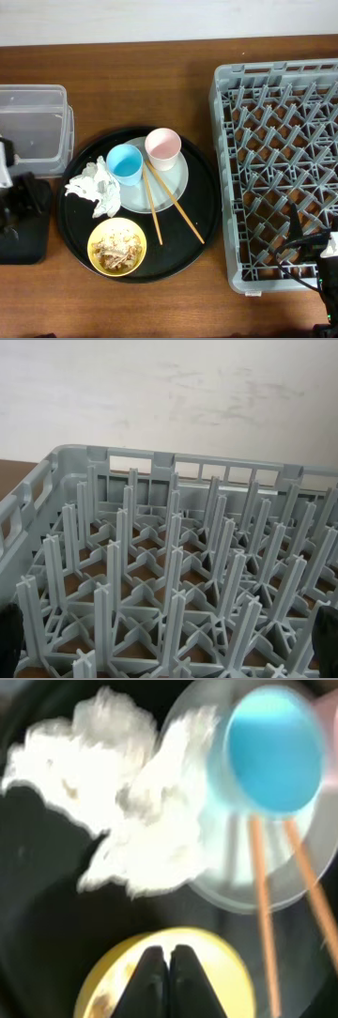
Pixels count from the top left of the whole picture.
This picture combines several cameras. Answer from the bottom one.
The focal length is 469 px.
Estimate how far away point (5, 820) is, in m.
0.285
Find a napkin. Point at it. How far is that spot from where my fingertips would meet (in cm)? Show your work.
Where the fingertips would meet: pixel (168, 970), depth ≈ 9.5 cm
Napkin: pixel (108, 797), depth ≈ 29.7 cm
Ahead = object depth − fingertip depth = 29.7 − 9.5 = 20.2 cm
Right of the fingertips ≈ -4.0 cm
Down from the fingertips ≈ -3.9 cm
Straight-line distance = √(ahead² + right² + down²) = √(20.2² + (-4.0)² + (-3.9)²) = 21.0 cm
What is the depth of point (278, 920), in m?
0.381
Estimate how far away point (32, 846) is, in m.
0.293
